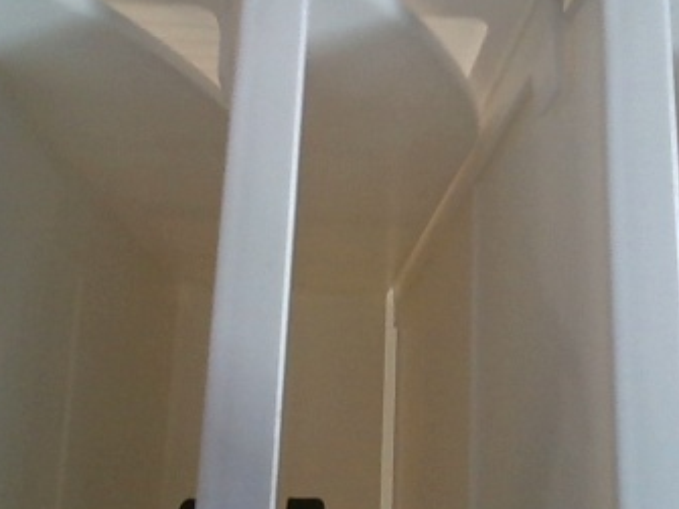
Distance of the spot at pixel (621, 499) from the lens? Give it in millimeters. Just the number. 116
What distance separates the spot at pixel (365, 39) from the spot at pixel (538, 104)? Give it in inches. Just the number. 1.5
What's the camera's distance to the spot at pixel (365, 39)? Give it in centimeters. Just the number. 16.4
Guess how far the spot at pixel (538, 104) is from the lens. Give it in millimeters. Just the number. 169
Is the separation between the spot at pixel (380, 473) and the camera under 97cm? Yes.
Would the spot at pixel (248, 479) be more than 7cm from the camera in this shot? Yes.
